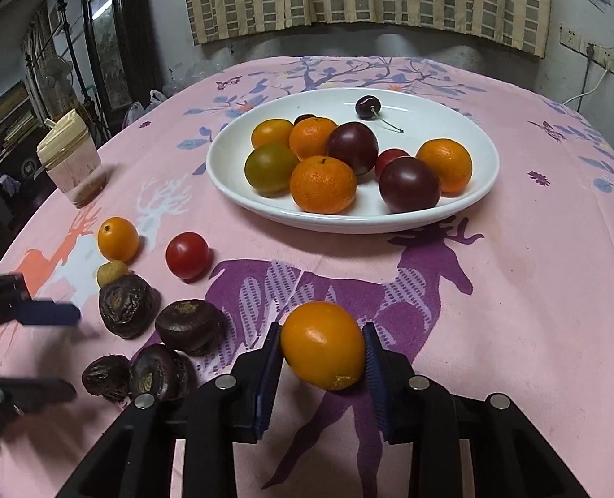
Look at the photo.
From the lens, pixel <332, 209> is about 17 centimeters away.
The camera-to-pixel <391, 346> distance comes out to 13 centimeters.
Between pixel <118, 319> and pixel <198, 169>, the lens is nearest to pixel <118, 319>.
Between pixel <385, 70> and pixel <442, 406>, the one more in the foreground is pixel <442, 406>.
